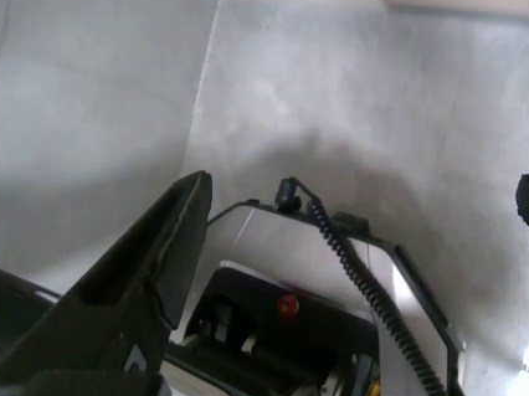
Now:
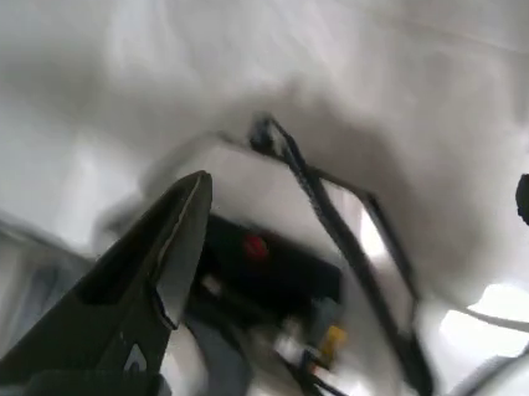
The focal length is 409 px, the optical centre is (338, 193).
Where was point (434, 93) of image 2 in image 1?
[503, 273]
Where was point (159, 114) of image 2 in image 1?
hidden
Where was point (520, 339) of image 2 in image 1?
out of view
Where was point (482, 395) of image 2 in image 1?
out of view
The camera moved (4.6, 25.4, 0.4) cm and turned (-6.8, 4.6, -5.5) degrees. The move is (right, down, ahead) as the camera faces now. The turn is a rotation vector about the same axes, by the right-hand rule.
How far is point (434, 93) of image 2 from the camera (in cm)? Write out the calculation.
Match in image 1: (503, 273)
Lens distortion: small
With the camera's turn undone = (503, 273) rotated by (6.8, -4.6, 5.5) degrees = (458, 235)
Shift in y = 235 − 93 = 142 px
Pixels from centre = 235 − 193 = 42 px
Depth = (focal length × move down − pixels from centre × move ahead) ÷ shift = (409 × 25.4 − 42 × 0.4) ÷ 142 = (10388.6 − 16.8) ÷ 142 = 10371.8 ÷ 142 = 73.0 cm
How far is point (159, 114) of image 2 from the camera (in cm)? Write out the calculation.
Match in image 1: hidden, so can't triangulate
Estimated depth ≈ 89.8 cm
